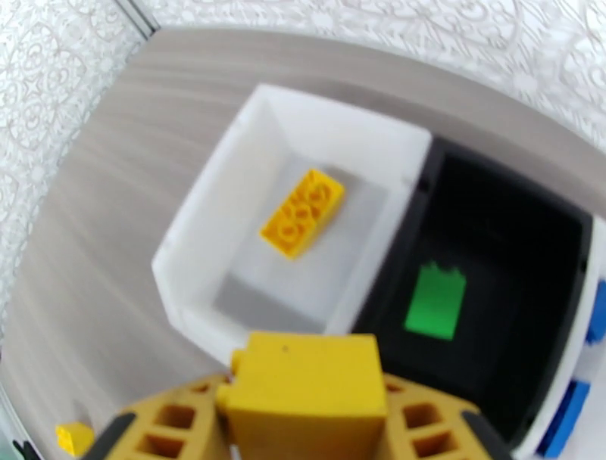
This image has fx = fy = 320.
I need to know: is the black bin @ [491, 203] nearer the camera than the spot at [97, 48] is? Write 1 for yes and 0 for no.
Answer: 1
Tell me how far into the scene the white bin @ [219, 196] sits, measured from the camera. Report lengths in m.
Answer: 0.201
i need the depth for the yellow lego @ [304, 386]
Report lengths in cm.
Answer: 6.9
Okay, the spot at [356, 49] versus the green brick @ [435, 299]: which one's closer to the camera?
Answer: green brick @ [435, 299]
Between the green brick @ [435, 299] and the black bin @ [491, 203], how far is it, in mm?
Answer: 70
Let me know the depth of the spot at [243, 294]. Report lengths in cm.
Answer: 24.3
